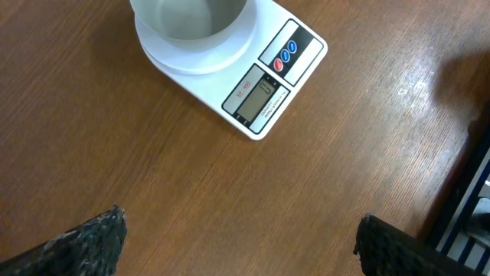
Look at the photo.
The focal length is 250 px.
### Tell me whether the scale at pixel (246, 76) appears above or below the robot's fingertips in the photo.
Above

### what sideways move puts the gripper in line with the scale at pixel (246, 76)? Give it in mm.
right 1

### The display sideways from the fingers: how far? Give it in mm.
right 23

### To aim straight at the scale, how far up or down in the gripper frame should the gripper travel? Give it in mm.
up 8

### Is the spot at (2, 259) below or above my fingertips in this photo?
Below

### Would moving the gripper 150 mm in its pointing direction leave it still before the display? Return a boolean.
True

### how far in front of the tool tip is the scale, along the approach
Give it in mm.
227

